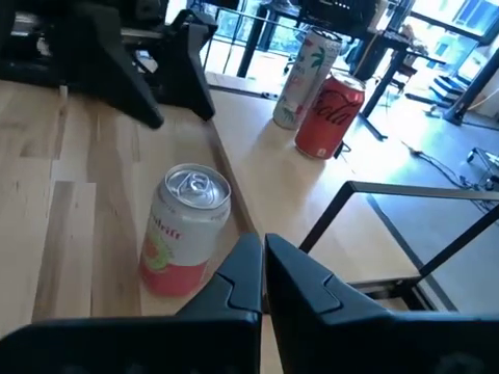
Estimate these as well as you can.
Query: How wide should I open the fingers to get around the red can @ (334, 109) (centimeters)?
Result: 6.1cm
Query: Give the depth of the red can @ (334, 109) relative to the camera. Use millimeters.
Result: 468mm
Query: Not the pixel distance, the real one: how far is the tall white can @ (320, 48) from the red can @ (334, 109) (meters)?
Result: 0.097m
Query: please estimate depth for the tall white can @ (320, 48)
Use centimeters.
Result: 48.9cm
